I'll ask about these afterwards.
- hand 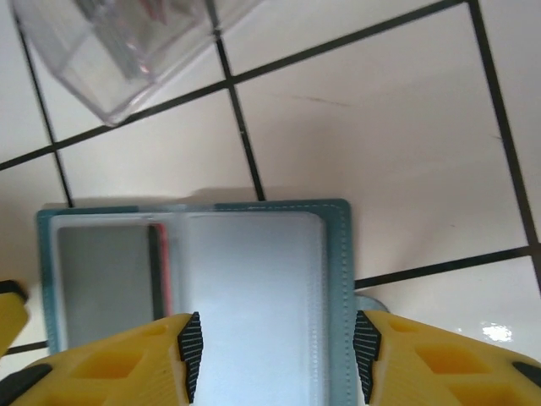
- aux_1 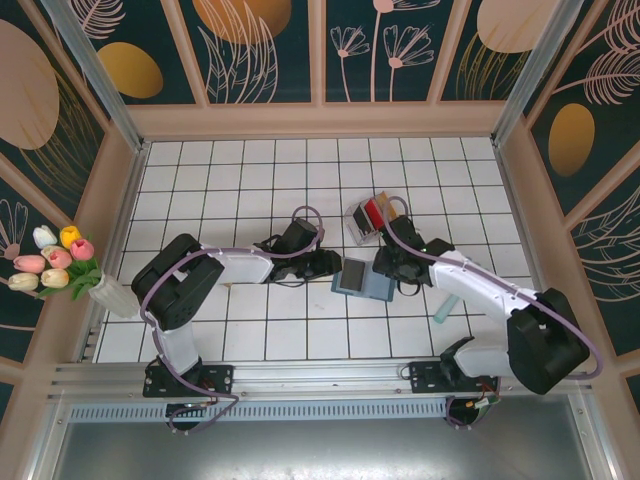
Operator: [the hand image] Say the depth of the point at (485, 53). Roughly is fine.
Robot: 0.13 m
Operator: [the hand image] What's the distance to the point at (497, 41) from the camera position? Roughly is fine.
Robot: 0.12 m
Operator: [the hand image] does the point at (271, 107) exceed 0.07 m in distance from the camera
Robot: yep
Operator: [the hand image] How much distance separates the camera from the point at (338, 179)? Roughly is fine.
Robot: 0.14 m
